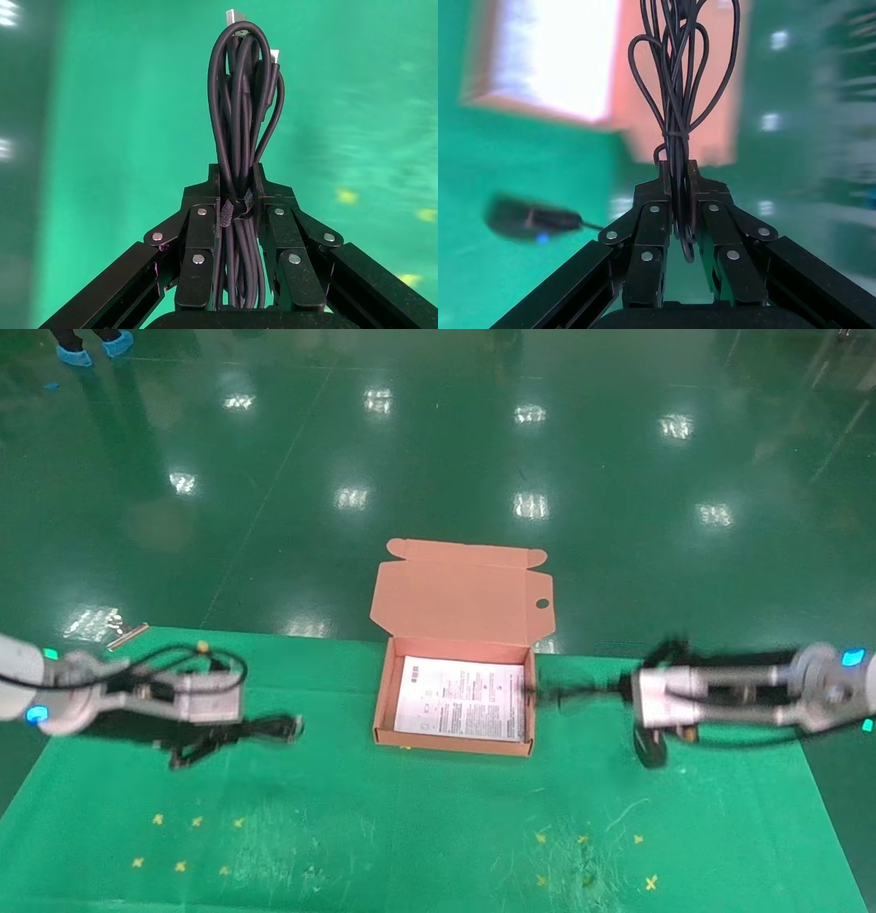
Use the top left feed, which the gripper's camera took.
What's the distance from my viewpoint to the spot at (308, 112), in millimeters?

~284 millimeters

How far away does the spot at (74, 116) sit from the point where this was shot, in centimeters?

~34.2 centimeters

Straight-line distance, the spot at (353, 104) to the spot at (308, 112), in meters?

~0.039 meters

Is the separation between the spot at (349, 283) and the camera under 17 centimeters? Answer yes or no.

Yes

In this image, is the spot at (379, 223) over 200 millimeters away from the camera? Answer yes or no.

Yes

